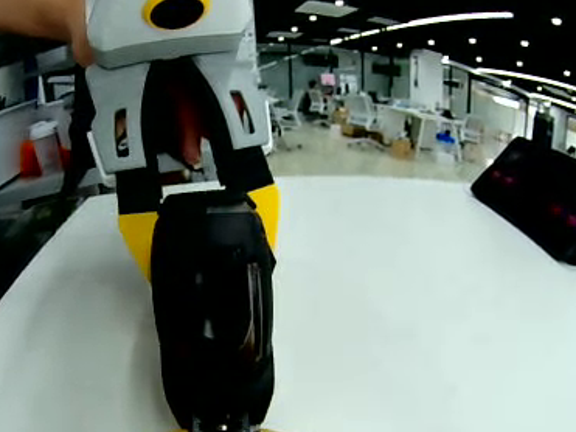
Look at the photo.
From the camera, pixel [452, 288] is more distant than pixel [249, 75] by 6 centimeters.
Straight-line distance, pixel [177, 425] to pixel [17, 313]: 16 centimeters.
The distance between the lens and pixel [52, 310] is 18 centimeters.
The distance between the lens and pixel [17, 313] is 17 centimeters.
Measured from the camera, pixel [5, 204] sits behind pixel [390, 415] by 64 centimeters.
